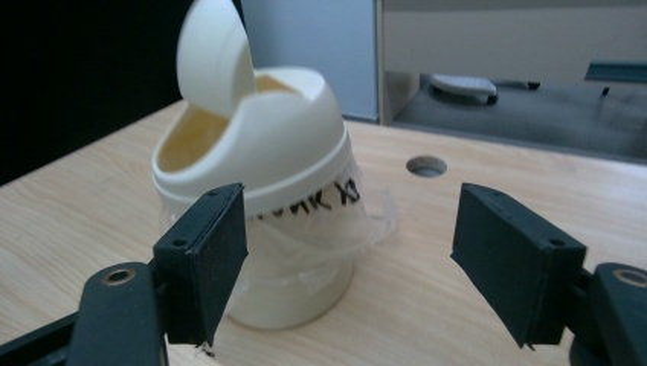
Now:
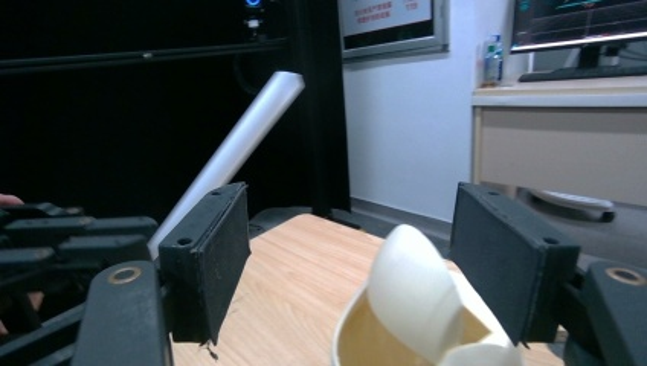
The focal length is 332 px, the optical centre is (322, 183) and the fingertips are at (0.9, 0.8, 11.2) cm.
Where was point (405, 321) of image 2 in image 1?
[198, 77]
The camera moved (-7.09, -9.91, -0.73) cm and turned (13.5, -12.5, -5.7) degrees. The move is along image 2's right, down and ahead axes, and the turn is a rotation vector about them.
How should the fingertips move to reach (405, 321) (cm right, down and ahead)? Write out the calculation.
Match in image 1: (198, 77)
Lens distortion: small
Without the rotation = (198, 77) rotated by (-13.5, 12.5, 5.7) degrees = (286, 155)
Shift in y = 155 - 321 = -166 px
Pixels from centre = 155 - 183 = -28 px
Depth = (focal length * move down - pixels from centre * move ahead) / shift = (332 * (-9.91) - (-28) * (-0.73)) / (-166) = (-3290.12 - 20.44) / (-166) = -3310.56 / (-166) = 19.9 cm
Right of the camera = (x - centre x) * depth / focal length = (405 - 322) * 19.9 / 332 = 5.0 cm
Down from the camera = (y - centre y) * depth / focal length = (321 - 183) * 19.9 / 332 = 8.3 cm
From the fingertips = (right, down, depth) - fingertips = (5.0, 8.3, 19.9) - (0.9, 0.8, 11.2) = (4.1, 7.5, 8.7) cm
Is that point where the fingertips would close? no
